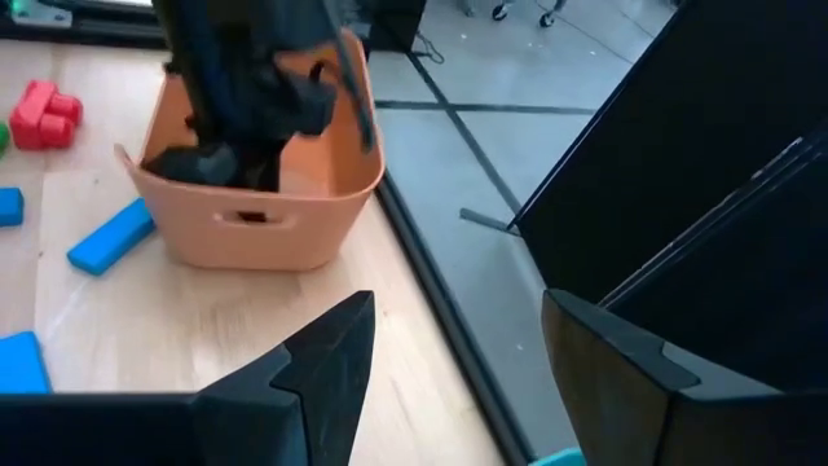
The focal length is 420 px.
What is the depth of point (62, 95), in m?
0.395
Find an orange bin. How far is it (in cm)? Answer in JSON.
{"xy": [331, 174], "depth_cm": 45.0}
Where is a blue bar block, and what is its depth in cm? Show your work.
Pixel: (98, 251)
Edges: (102, 225), (124, 254)
Apparent span = √((124 - 102)² + (254 - 225)²) = 36 px
True span ≈ 3.0 cm
Distance from the camera = focal length × true span / apparent span = 420 × 3.0 / 36 = 35.0 cm
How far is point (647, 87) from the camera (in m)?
1.205
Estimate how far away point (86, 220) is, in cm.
35.4
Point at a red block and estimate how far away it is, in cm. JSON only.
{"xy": [47, 114], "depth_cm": 38.1}
